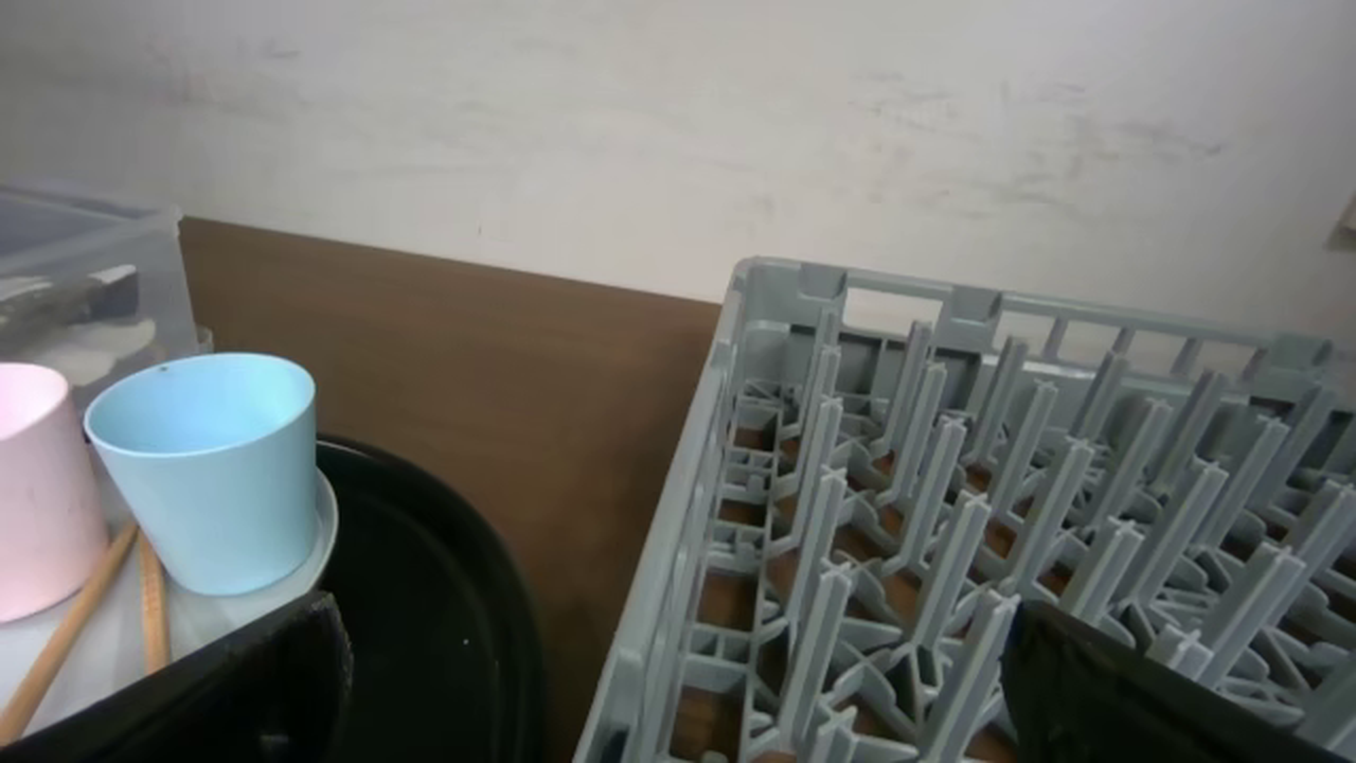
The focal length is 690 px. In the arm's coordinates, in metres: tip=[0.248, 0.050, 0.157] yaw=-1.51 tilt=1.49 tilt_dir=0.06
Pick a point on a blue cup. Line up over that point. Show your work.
Blue cup: pixel (200, 427)
Where the gripper would land: below the picture
Gap right in the picture ≈ -0.195 m
Gap up in the picture ≈ 0.175 m
Picture right, in the arm's axes = (cos(yaw), sin(yaw)) = (cos(-1.51), sin(-1.51)) = (0.061, -0.998)
Picture up, in the arm's axes = (-sin(yaw), cos(yaw)) = (0.998, 0.061)
Move = gap right × picture right + gap up × picture up = -0.195 × (0.061, -0.998) + 0.175 × (0.998, 0.061) = (0.163, 0.205) m
New position = tip + move = (0.248, 0.050) + (0.163, 0.205) = (0.411, 0.255) m
Length of the move = √(0.163² + 0.205²) = 0.262 m
Already lined up (within 0.02 m)? 0.262 ≥ 0.02, so no
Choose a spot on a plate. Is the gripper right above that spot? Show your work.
Plate: pixel (106, 664)
Where the gripper would land: below the picture
Gap right in the picture ≈ -0.209 m
Gap up in the picture ≈ 0.110 m
Picture right, in the arm's axes = (cos(yaw), sin(yaw)) = (cos(-1.51), sin(-1.51)) = (0.061, -0.998)
Picture up, in the arm's axes = (-sin(yaw), cos(yaw)) = (0.998, 0.061)
Move = gap right × picture right + gap up × picture up = -0.209 × (0.061, -0.998) + 0.110 × (0.998, 0.061) = (0.097, 0.215) m
New position = tip + move = (0.248, 0.050) + (0.097, 0.215) = (0.345, 0.265) m
Length of the move = √(0.097² + 0.215²) = 0.236 m
Lined up (within 0.02 m)? 0.236 ≥ 0.02, so no
